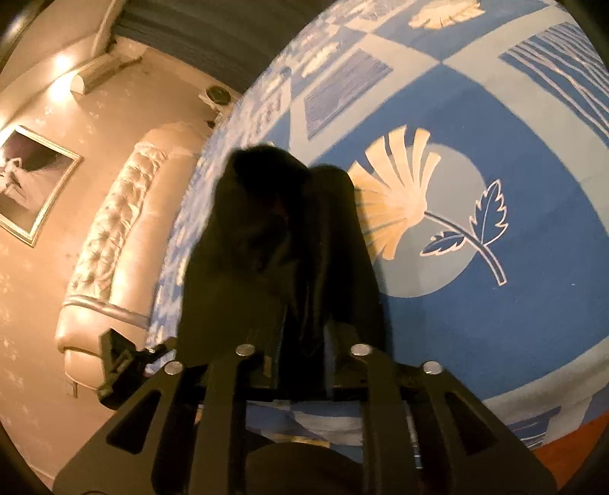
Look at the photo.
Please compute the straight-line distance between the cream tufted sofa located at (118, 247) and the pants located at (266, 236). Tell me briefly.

About 54.3 inches, straight-line.

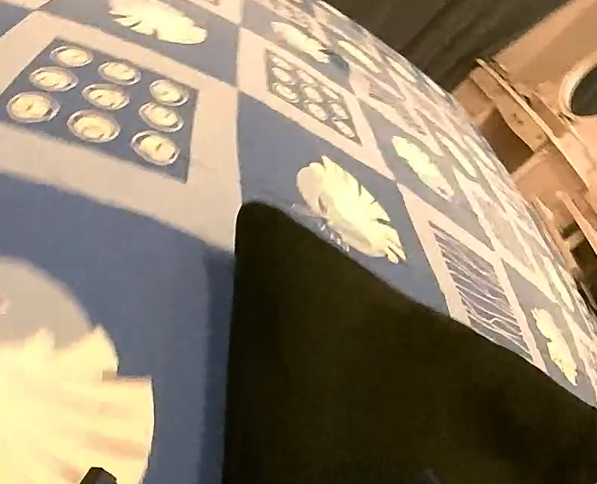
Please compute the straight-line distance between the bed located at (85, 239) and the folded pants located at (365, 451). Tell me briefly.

About 6.8 inches, straight-line.

